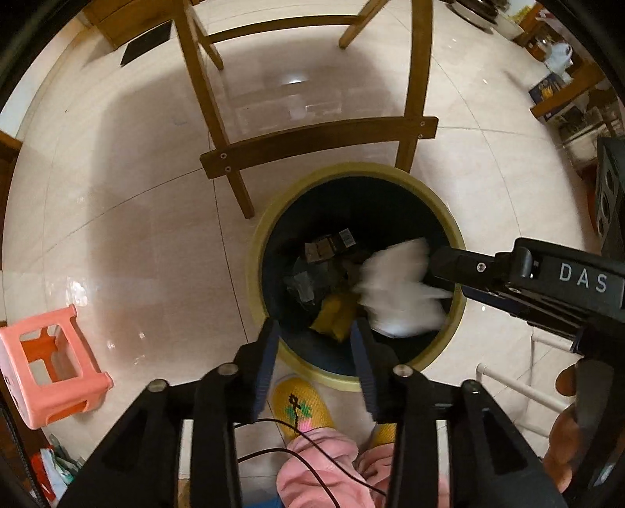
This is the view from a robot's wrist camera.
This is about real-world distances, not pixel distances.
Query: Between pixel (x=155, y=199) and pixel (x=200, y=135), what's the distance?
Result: 18.5 centimetres
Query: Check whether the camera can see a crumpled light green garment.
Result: No
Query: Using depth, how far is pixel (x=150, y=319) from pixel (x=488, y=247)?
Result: Straight line: 82.0 centimetres.
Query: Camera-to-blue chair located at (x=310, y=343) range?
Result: I can't tell, because I don't see any blue chair.
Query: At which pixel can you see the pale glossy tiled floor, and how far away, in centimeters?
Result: (x=117, y=219), 45.3 centimetres
